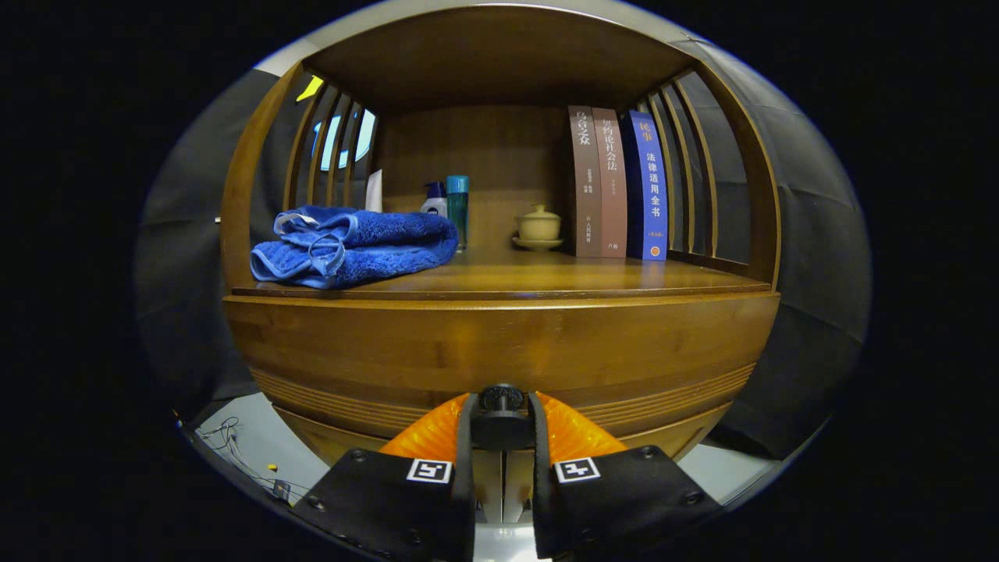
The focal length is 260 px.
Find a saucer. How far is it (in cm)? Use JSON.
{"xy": [538, 245], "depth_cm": 37.9}
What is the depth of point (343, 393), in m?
0.138
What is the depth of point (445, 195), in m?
0.397
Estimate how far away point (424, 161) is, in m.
0.420
